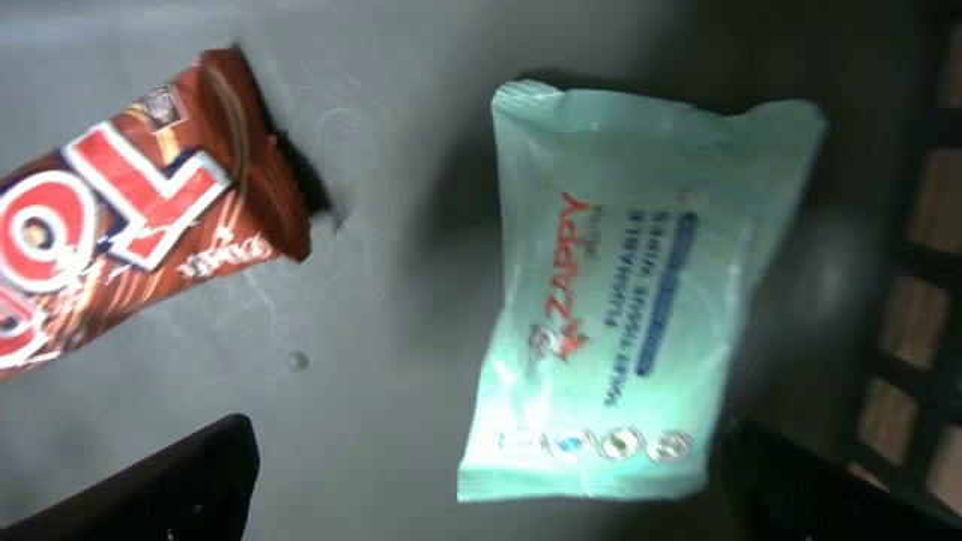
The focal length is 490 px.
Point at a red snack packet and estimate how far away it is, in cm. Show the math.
Pixel: (158, 205)
Opposite edges: (88, 131), (156, 301)
Size in the image = √((156 - 88)² + (301 - 131)²) = 183 px
Real size ≈ 4.2 cm
Distance = focal length · real size / size in the image = 490 · 4.2 / 183 = 11.2 cm
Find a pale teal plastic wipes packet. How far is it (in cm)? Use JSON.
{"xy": [653, 185], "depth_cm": 11.7}
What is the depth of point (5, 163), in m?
0.123
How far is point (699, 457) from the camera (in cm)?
15.0
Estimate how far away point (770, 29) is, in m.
0.121
